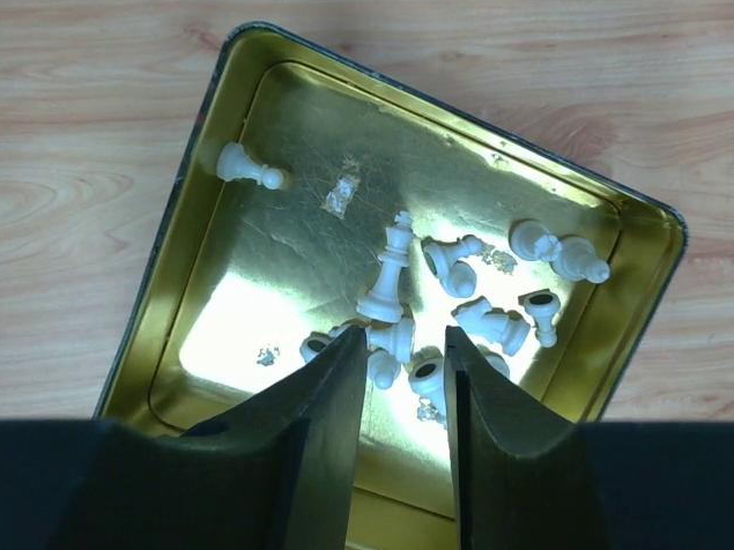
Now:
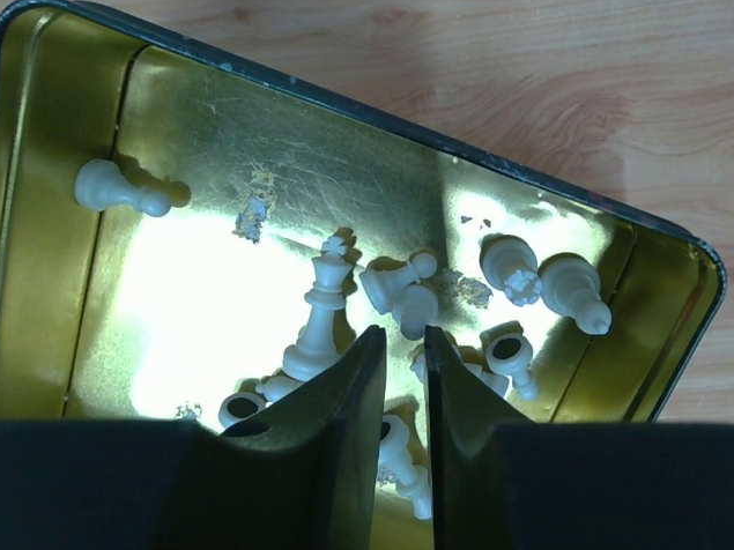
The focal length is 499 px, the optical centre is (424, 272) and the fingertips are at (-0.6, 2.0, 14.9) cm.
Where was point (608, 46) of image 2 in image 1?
[603, 88]
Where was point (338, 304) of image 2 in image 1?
[404, 262]
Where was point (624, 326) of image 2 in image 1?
[615, 287]
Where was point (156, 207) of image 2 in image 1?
[274, 180]
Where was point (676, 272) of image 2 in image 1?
[652, 241]
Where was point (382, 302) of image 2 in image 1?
[443, 268]
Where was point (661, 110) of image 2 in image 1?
[638, 135]
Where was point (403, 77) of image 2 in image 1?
[460, 99]
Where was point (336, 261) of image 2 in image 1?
[405, 229]
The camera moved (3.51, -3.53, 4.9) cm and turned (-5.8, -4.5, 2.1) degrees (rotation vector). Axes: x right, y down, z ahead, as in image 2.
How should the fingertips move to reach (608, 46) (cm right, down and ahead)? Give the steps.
In image 1: (603, 88)
Lens distortion: small
Without the rotation = (603, 88) rotated by (5.8, 4.5, -2.1) degrees = (650, 13)
Parallax in x = 650 - 608 = 42 px
Pixels from centre = 650 - 424 = 226 px
Depth = (focal length * move right - pixels from centre * move ahead) / parallax = (499 * 3.51 - 226 * 4.9) / 42 = (1751.49 - 1107.4) / 42 = 644.09 / 42 = 15.3 cm
Right of the camera = (x - centre x) * depth / focal length = (608 - 424) * 15.3 / 499 = 5.6 cm
Down from the camera = (y - centre y) * depth / focal length = (46 - 272) * 15.3 / 499 = -6.9 cm
Offset = (right, down, depth) - fingertips = (5.6, -6.9, 15.3) - (-0.6, 2.0, 14.9) = (6.2, -8.9, 0.4) cm
Between the fingers? no
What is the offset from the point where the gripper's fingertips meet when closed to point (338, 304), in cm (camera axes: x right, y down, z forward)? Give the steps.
In image 1: (404, 262)
Lens distortion: small
Without the rotation = (404, 262) rotated by (5.8, 4.5, -2.1) degrees = (442, 211)
Parallax in x = 442 - 338 = 104 px
Pixels from centre = 442 - 424 = 18 px
Depth = (focal length * move right - pixels from centre * move ahead) / parallax = (499 * 3.51 - 18 * 4.9) / 104 = (1751.49 - 88.2) / 104 = 1663.29 / 104 = 16.0 cm
Right of the camera = (x - centre x) * depth / focal length = (338 - 424) * 16.0 / 499 = -2.8 cm
Down from the camera = (y - centre y) * depth / focal length = (304 - 272) * 16.0 / 499 = 1.0 cm
Offset = (right, down, depth) - fingertips = (-2.8, 1.0, 16.0) - (-0.6, 2.0, 14.9) = (-2.2, -1.0, 1.1) cm
Between the fingers? maybe
